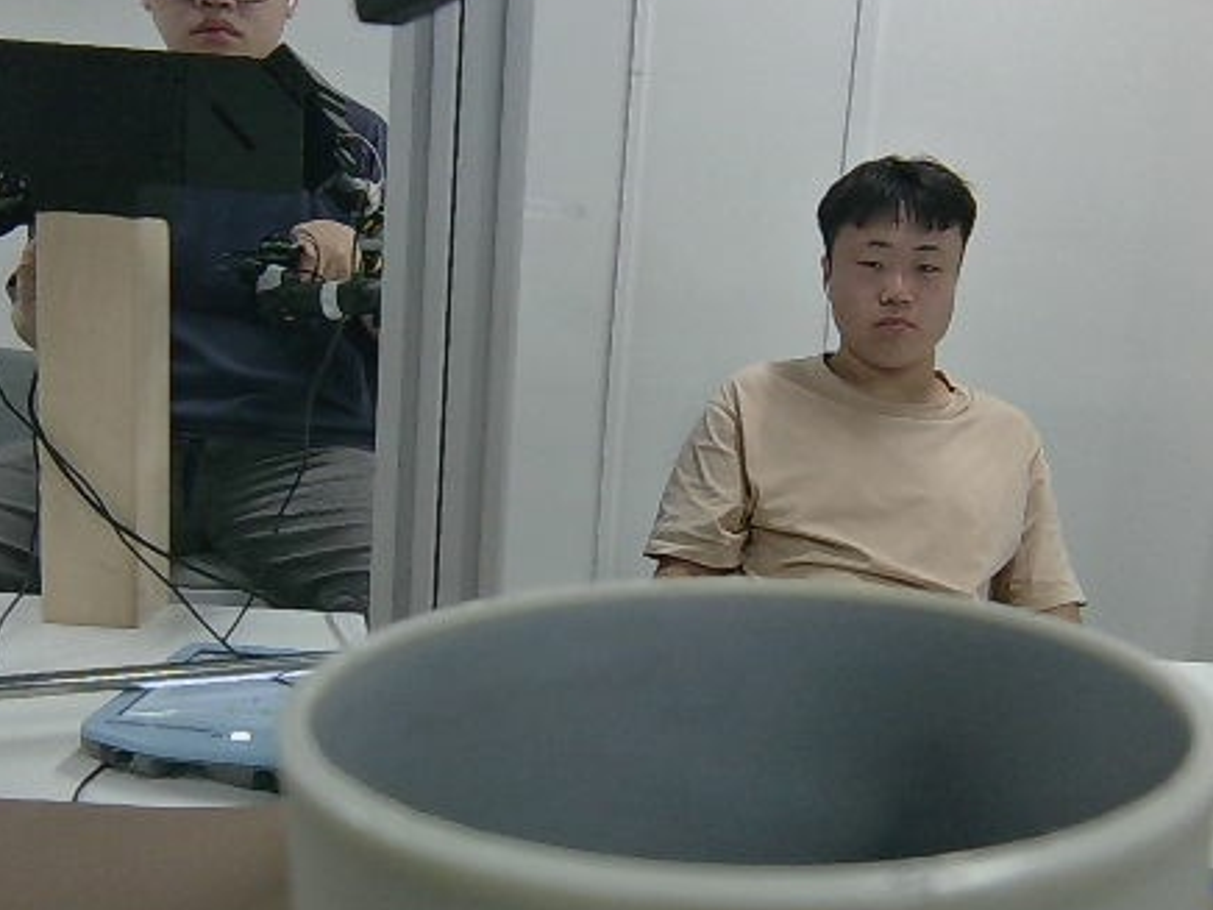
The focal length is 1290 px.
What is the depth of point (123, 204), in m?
1.194
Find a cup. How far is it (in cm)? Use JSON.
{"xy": [936, 825], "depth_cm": 14.8}
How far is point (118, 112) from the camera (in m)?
1.170
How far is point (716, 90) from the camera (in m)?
2.446
